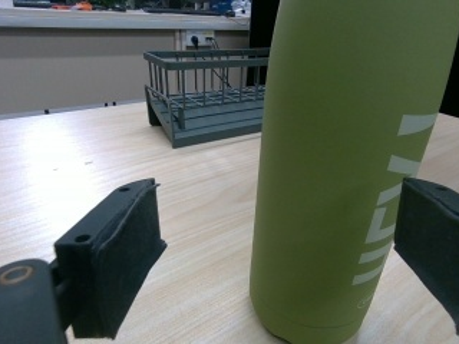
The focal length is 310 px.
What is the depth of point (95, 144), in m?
0.39
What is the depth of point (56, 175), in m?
0.31
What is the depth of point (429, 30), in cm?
9.2
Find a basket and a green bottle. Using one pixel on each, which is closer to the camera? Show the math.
Basket: at (221, 109), depth: about 45.6 cm
Green bottle: at (360, 59), depth: about 9.6 cm
Depths: 9.6 < 45.6
Answer: green bottle
